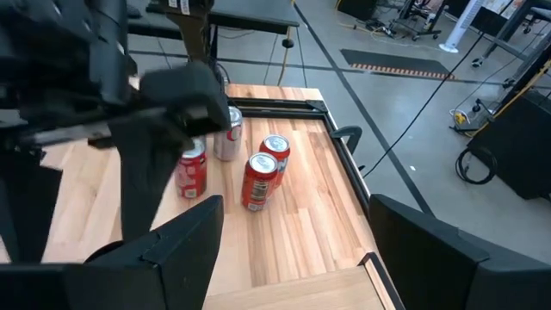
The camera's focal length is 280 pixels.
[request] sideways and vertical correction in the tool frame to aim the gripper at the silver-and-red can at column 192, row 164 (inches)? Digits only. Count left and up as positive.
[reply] +6.4, -5.4
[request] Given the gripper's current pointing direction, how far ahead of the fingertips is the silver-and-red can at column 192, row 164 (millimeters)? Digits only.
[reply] 385
